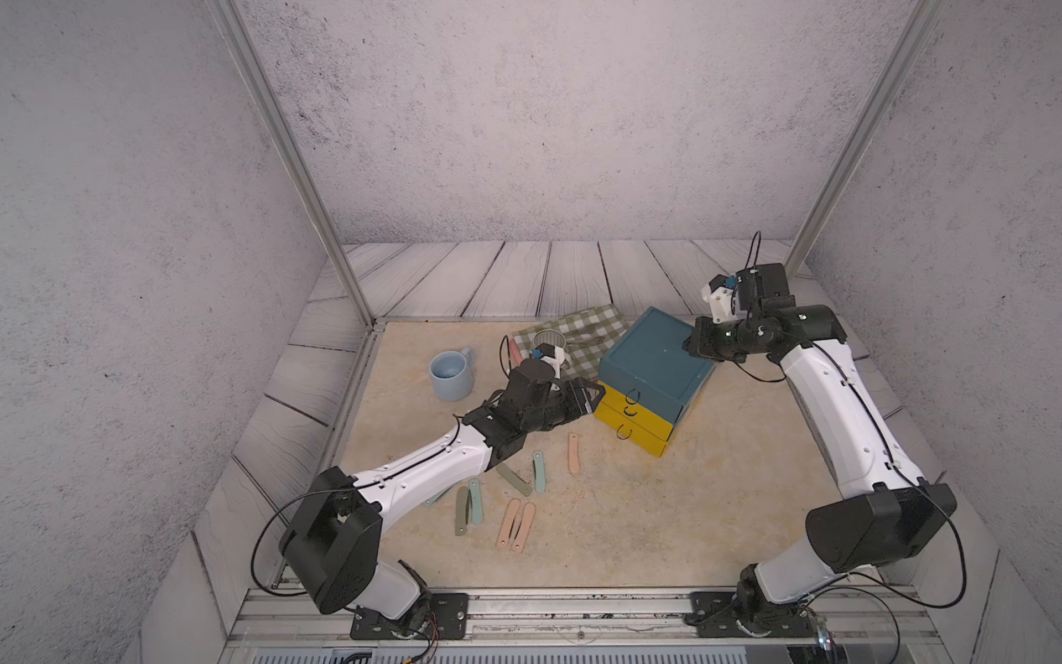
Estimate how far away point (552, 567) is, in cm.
80.7
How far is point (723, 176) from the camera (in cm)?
95.2
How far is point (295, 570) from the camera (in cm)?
44.5
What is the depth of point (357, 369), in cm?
117.2
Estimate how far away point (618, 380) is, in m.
0.823
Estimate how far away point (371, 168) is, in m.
0.931
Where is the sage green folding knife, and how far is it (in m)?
(463, 494), 0.892 m
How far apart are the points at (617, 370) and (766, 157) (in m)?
0.582
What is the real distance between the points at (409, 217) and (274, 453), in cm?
60.3
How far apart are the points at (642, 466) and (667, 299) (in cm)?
51.5
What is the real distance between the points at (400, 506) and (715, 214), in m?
0.951
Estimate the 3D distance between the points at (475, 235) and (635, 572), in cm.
84.3
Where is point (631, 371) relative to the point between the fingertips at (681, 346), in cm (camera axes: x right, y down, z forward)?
-8.6, 4.9, 3.6
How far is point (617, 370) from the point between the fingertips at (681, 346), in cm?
12.9
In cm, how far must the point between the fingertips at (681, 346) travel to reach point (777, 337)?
25.9
